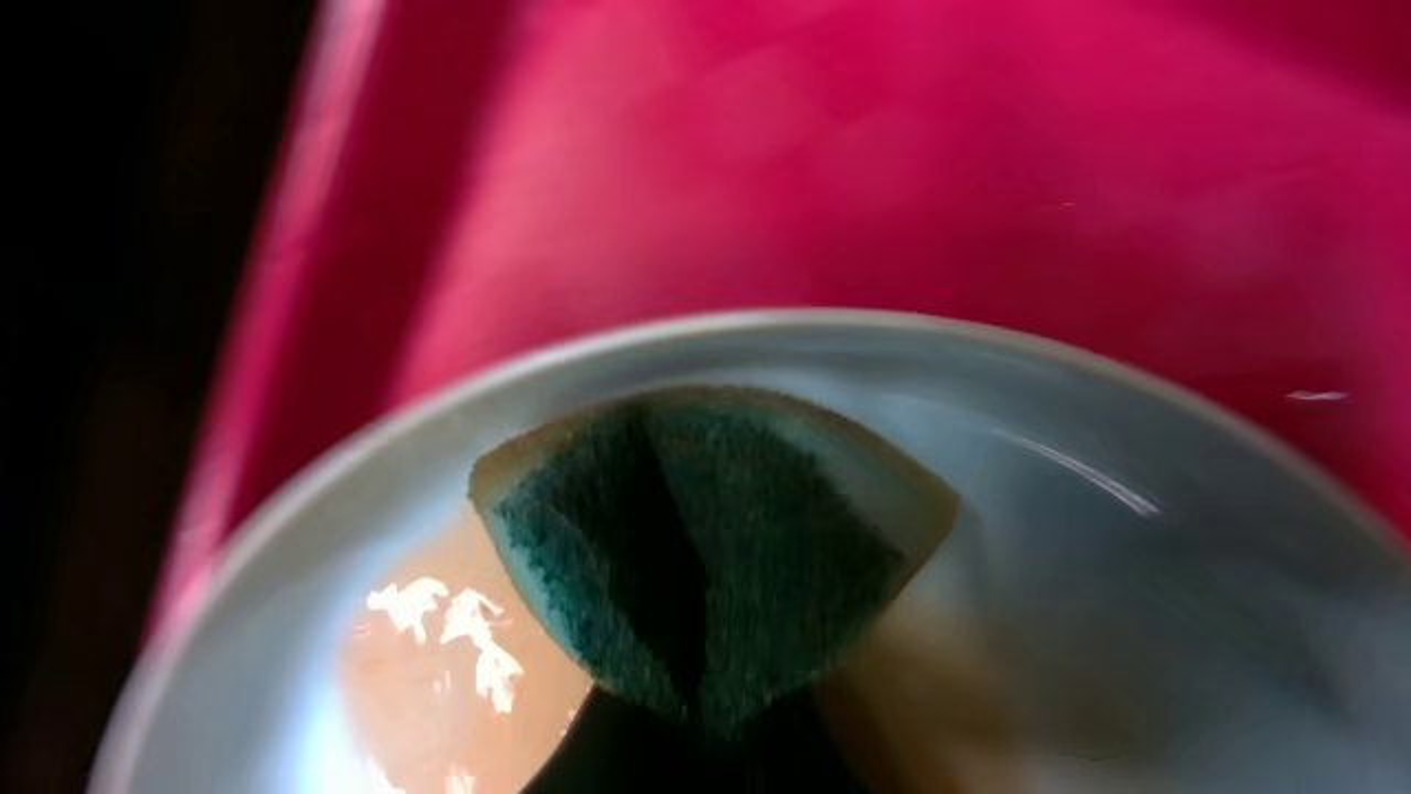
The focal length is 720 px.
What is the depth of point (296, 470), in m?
0.095
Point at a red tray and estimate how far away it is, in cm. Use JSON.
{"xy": [1099, 175], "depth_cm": 9.0}
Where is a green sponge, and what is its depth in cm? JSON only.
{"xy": [717, 526], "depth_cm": 7.5}
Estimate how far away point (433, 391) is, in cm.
9.9
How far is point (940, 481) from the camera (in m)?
0.094
